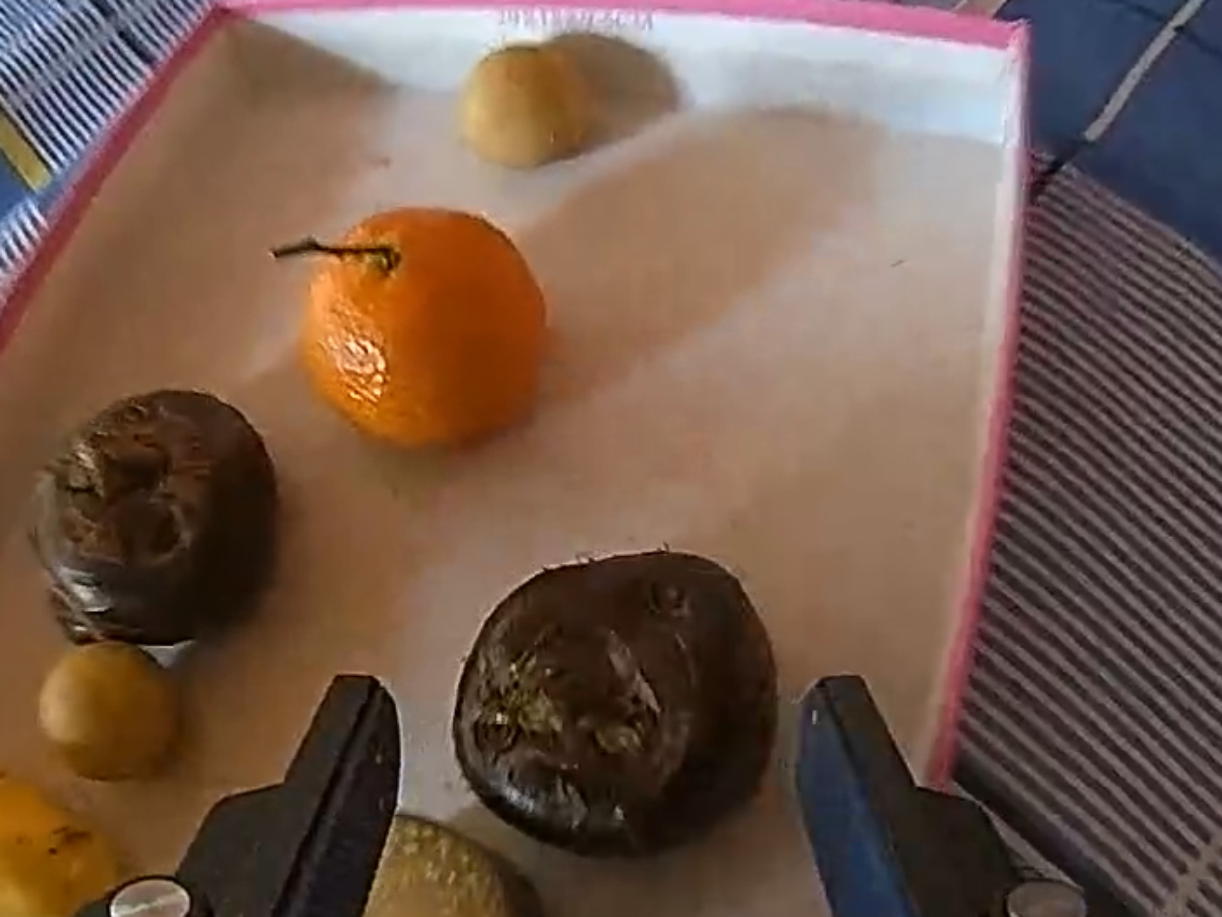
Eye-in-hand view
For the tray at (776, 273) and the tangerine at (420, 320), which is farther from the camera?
The tray is the more distant one.
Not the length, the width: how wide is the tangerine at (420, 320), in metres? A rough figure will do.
Probably around 0.04m.
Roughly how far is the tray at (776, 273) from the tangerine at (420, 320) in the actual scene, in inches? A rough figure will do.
They're about 3in apart.
